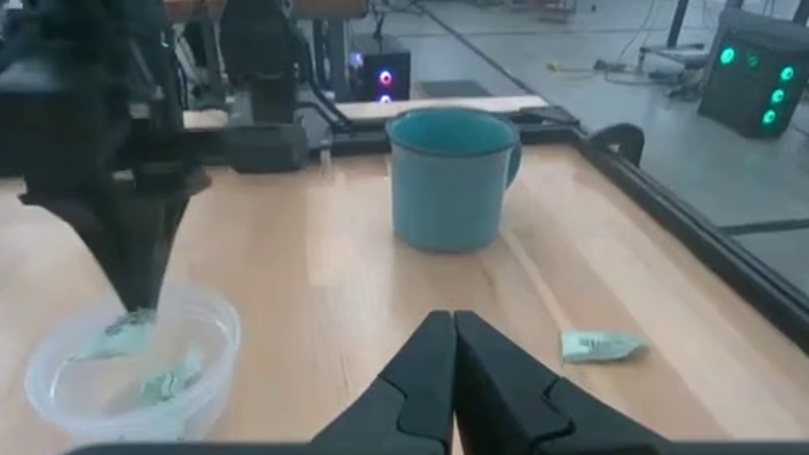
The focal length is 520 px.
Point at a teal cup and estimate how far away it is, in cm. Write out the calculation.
Position in the image: (446, 166)
Opposite edges: (391, 180), (512, 180)
Size in pixels = 512 − 391 = 121 px
True size ≈ 10.3 cm
Distance = focal length × true size / size in pixels = 520 × 10.3 / 121 = 44.3 cm
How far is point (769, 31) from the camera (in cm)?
297.9
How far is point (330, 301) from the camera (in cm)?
39.9
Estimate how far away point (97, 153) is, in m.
0.195
